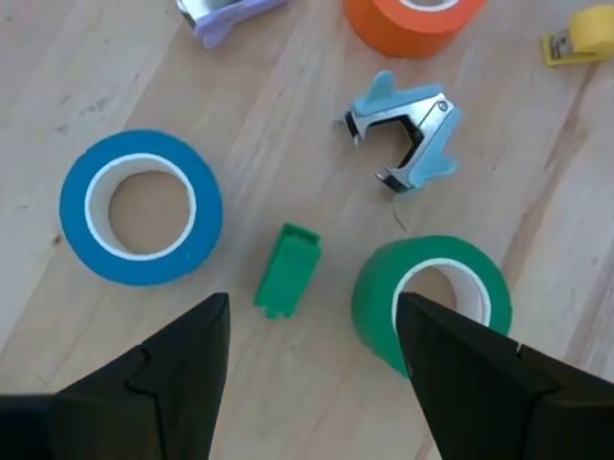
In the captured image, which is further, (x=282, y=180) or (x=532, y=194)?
(x=532, y=194)

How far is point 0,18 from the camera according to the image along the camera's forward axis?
0.174 m

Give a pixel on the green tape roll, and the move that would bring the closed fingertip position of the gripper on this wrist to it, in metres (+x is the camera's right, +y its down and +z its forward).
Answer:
(377,297), offset (0.028, 0.007, 0.063)

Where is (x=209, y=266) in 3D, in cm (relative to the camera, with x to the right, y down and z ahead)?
(-4.4, 1.6, 18.3)

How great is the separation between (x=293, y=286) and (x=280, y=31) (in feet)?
0.398

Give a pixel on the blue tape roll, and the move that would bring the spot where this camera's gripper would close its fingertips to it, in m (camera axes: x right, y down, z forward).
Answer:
(141, 206), offset (-0.075, -0.031, 0.070)

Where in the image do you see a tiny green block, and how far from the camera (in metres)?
(287, 270), 0.168 metres

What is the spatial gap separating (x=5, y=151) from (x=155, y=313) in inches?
3.83

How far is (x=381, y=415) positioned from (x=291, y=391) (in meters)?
0.044

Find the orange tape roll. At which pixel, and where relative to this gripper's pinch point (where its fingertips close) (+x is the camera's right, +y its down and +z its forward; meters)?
[412,19], offset (0.044, -0.111, 0.072)

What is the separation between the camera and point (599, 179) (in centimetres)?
22.0

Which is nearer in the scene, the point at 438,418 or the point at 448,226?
the point at 438,418

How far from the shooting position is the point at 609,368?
21.3cm

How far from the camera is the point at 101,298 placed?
0.174 m

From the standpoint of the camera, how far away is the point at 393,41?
19.3 centimetres

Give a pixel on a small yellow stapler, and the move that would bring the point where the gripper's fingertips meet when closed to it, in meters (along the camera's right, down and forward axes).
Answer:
[587,31], offset (0.128, -0.112, 0.093)

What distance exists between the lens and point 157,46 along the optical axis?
0.611 ft

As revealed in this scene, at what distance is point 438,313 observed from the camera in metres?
0.092

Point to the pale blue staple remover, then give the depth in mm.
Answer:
[406, 125], 191 mm

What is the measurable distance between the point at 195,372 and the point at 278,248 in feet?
0.315

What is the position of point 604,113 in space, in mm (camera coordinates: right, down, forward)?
(151, -60, 224)

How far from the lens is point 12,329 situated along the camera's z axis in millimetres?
166

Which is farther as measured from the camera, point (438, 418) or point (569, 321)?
point (569, 321)
